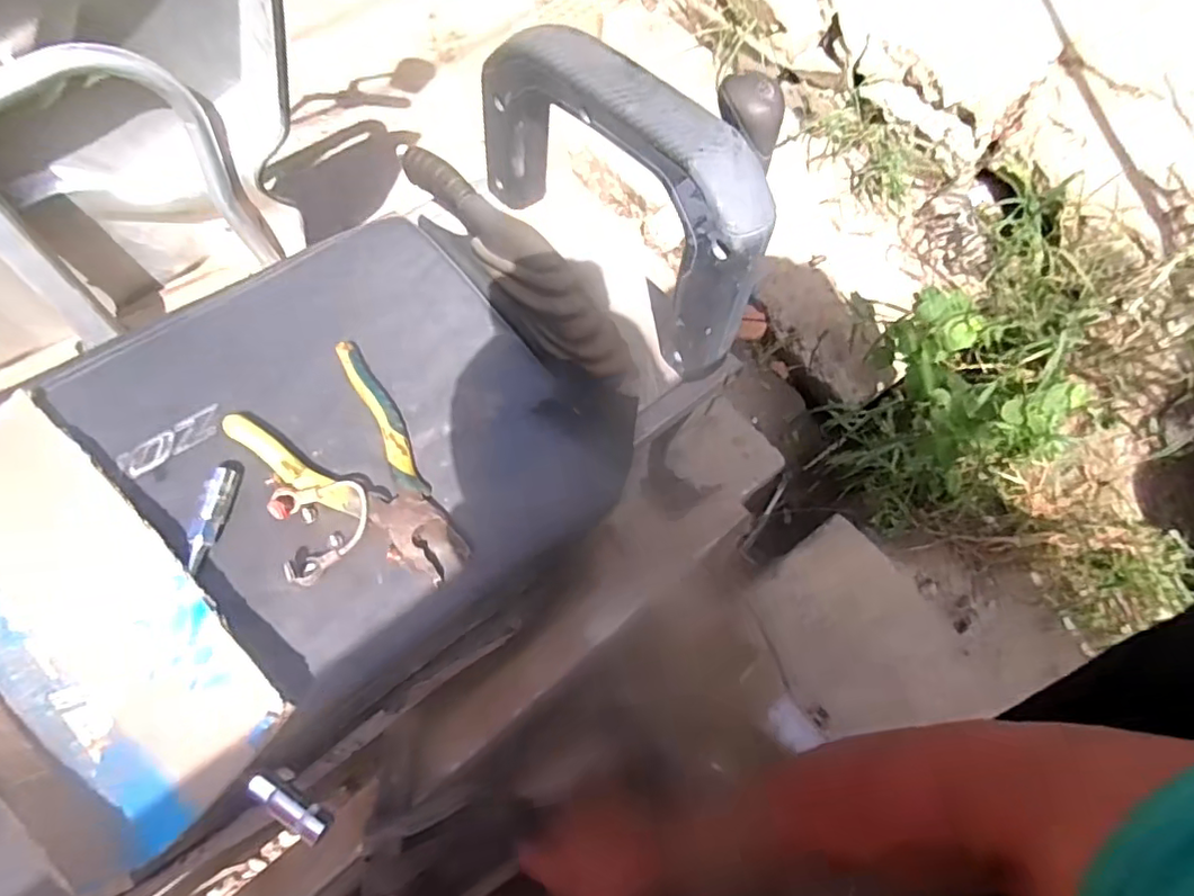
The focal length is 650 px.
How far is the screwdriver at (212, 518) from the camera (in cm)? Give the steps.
Edge pixels: (232, 460), (192, 576)
Physical size across the view ≈ 7.9 cm
Size in the image = sqrt((232 - 192)^2 + (576 - 460)^2) = 123 px
Depth = focal length * physical size / size in the image = 650 * 7.9 / 123 = 41.7 cm
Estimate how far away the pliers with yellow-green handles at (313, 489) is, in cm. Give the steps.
Edge pixels: (337, 343), (455, 574)
Physical size across the view ≈ 17.5 cm
Size in the image = sqrt((455 - 337)^2 + (574 - 343)^2) = 259 px
Depth = focal length * physical size / size in the image = 650 * 17.5 / 259 = 43.9 cm
